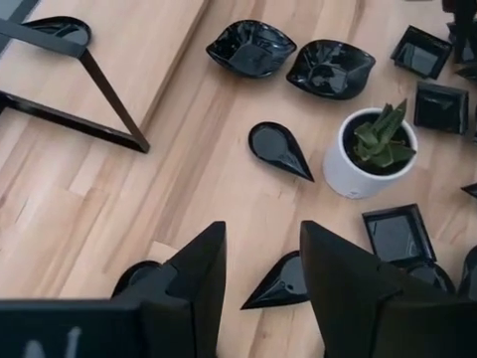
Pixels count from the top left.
Straight-line distance, gripper fingertips to the teardrop plate at pixel 278,283?
(A) 12.8 cm (B) 23.2 cm

(B)

